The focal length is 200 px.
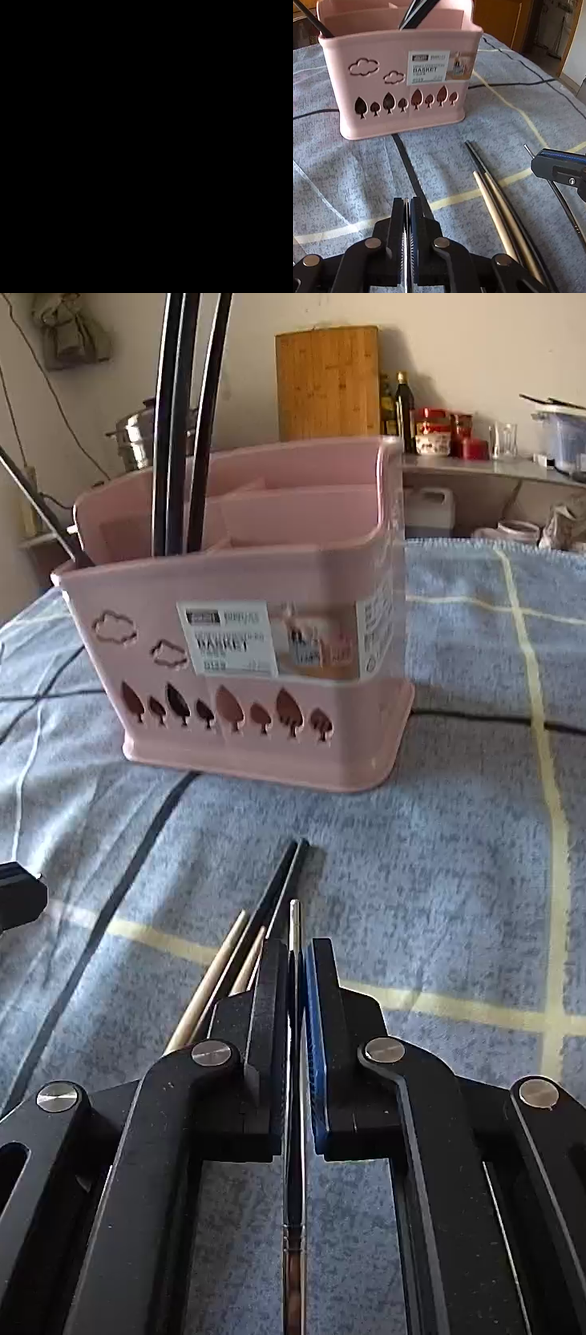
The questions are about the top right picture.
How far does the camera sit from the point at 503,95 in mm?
287

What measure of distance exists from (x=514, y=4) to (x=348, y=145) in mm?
1787

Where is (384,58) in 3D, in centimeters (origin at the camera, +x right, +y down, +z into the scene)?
(-4.2, -7.2, 14.7)

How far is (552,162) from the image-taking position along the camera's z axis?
13.0cm

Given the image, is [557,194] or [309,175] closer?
[309,175]

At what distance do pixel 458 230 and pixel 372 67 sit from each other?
14.8 cm

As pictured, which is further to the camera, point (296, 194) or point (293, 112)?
point (293, 112)

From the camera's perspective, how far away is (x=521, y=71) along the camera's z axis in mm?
368

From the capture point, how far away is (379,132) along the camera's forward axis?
201 mm

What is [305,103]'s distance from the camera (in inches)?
8.57

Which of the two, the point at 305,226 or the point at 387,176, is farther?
the point at 387,176

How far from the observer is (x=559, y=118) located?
0.27m

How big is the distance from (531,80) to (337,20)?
13.54 inches

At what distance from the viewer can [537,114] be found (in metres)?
0.27

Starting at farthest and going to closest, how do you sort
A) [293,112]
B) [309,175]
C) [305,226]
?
[293,112], [309,175], [305,226]

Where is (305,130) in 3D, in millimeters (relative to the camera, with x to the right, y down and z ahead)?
(-150, -20, 188)

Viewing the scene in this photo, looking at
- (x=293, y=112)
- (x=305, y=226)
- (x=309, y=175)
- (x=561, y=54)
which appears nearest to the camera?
(x=305, y=226)

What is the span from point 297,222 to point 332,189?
0.140 feet

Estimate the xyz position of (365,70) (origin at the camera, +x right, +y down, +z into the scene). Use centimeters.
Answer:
(-5.9, -6.4, 14.8)

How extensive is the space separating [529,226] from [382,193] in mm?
132

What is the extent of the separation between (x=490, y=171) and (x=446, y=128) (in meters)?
0.07

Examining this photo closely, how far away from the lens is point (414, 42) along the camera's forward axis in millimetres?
144

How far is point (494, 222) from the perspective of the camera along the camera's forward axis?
0.502ft
